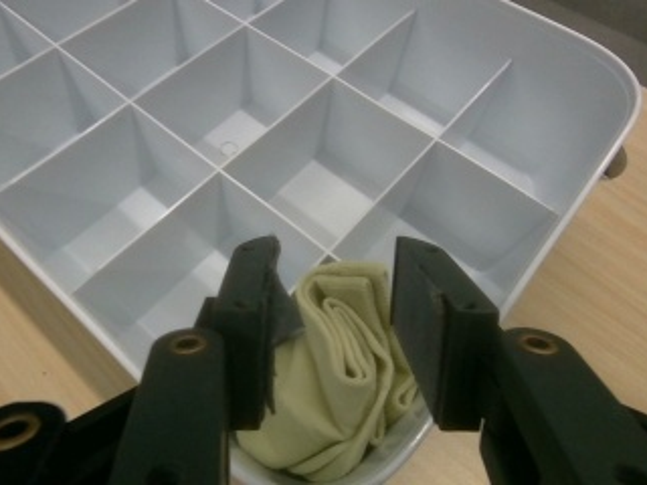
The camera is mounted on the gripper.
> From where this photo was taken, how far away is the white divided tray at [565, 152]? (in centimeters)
23.9 cm
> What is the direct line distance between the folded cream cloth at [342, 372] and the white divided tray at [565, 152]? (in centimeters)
17.7 cm
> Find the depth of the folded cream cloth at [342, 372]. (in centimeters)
14.6 cm
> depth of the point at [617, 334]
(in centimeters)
23.1 cm
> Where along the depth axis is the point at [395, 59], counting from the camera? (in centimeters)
26.6 cm
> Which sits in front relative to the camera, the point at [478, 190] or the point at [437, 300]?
The point at [437, 300]
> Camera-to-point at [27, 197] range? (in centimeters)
18.9 cm
